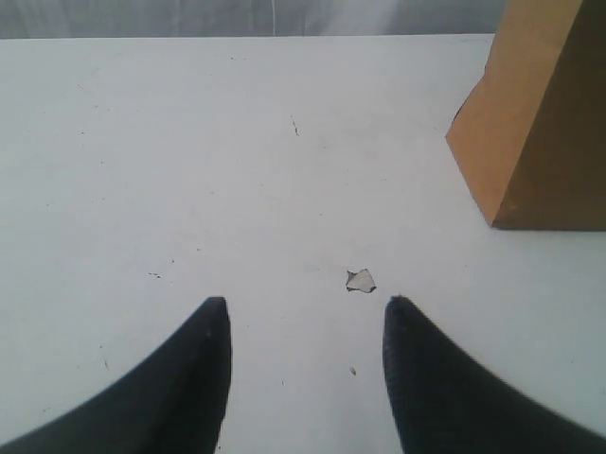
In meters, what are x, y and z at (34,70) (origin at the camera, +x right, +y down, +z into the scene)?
(-0.331, -0.169, 0.585)

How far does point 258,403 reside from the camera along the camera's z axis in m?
0.263

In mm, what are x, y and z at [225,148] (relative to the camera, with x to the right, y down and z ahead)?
(-77, -58, 473)

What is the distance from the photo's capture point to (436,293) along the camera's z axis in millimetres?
334

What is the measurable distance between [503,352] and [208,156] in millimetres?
308

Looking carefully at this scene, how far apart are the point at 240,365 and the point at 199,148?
25.4cm

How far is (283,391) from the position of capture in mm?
269

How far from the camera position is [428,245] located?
37.4 centimetres

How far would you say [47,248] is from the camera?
356 millimetres

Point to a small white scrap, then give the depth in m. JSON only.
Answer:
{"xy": [360, 280], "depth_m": 0.341}

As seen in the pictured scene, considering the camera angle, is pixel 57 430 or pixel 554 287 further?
pixel 554 287

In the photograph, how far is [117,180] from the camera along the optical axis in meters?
0.426

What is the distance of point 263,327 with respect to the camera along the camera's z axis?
30.4cm

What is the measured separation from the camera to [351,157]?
47.1 cm

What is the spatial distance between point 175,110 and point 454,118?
305 millimetres

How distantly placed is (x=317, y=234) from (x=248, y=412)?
0.157 meters

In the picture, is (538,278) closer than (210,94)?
Yes

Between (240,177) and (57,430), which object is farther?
(240,177)
